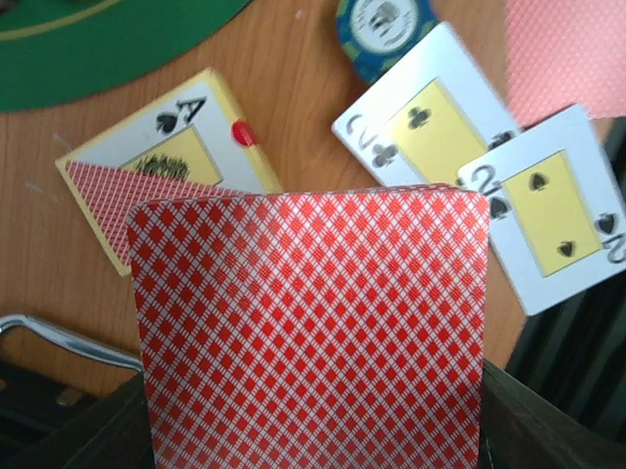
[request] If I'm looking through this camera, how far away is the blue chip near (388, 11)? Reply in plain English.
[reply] The camera is separated from the blue chip near (388, 11) by 17.2 cm.
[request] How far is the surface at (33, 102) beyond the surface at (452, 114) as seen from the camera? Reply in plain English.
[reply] How much farther the surface at (33, 102) is than the surface at (452, 114) from the camera: 3.1 cm.
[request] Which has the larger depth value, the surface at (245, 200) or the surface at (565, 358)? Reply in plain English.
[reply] From the camera's viewpoint, the farther of the surface at (245, 200) and the surface at (565, 358) is the surface at (565, 358).
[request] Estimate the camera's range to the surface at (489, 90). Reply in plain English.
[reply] The camera sees the surface at (489, 90) at a depth of 18.2 cm.
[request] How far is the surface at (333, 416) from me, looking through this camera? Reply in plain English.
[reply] The scene depth at the surface at (333, 416) is 7.7 cm.
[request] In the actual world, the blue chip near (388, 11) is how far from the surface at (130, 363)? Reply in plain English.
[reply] In the real scene, the blue chip near (388, 11) and the surface at (130, 363) are separated by 22.1 cm, point to point.
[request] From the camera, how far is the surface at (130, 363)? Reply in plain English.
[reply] The distance from the camera to the surface at (130, 363) comes out to 23.6 cm.
